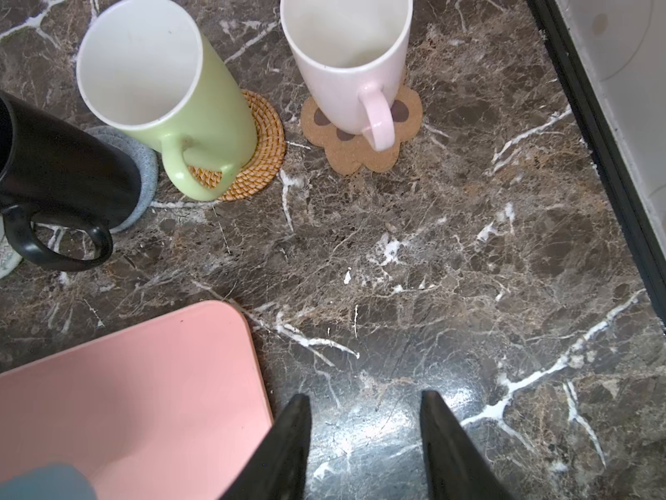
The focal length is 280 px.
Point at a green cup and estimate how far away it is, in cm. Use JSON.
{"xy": [156, 84], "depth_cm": 21.8}
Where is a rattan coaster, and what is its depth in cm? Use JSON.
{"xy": [259, 171], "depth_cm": 27.3}
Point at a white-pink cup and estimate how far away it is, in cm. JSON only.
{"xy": [348, 37], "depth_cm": 22.4}
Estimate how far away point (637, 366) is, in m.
0.247
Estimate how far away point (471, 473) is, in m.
0.061
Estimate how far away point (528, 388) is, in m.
0.250
